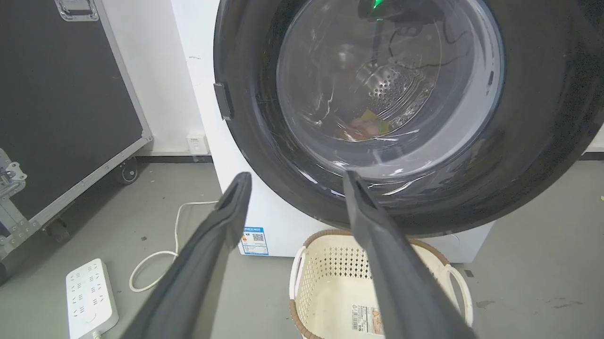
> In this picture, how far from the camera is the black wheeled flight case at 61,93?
around 70.9 cm
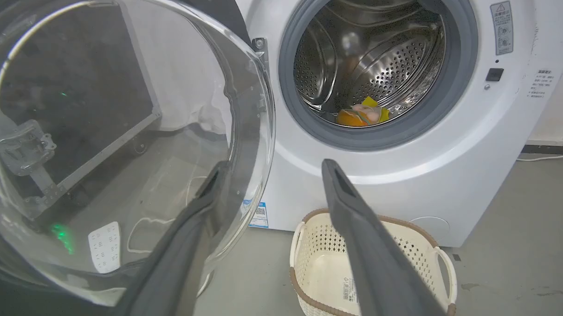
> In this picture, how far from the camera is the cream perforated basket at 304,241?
around 56.3 cm
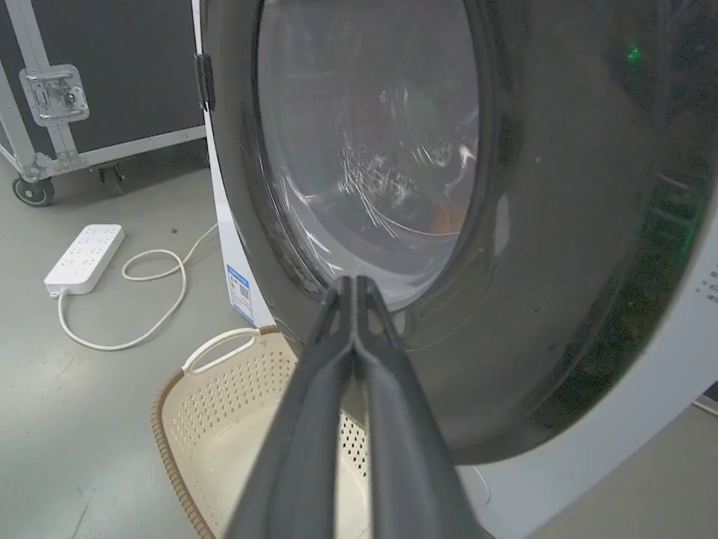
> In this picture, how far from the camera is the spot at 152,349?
around 67.9 cm
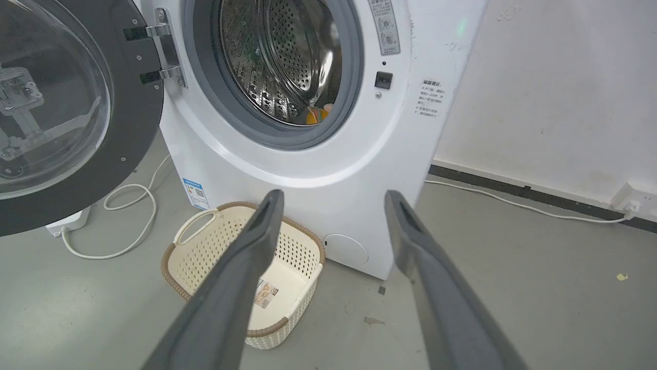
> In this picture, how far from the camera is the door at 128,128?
around 45.9 cm
